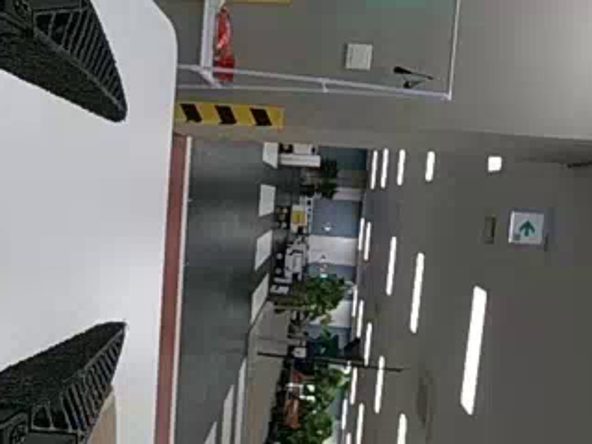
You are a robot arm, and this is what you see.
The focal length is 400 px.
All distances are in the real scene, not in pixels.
Based on this photo, what's the distance between the spot at pixel (579,343) and the spot at pixel (274,404)?
=> 30.8 feet
The spot at pixel (232,19) or the spot at pixel (579,343): which one is nearer the camera?
=> The spot at pixel (232,19)
Guess how far the spot at pixel (28,320) is from the lens.
=> 1.1 feet
Between the spot at pixel (274,404) and the spot at pixel (184,45), which is at greater depth?
=> The spot at pixel (274,404)
How far into the scene is the spot at pixel (470,106), counting from the camera?
=> 6.5 feet
What's the distance to the spot at pixel (409,87) from the camera position?
=> 6.5 feet
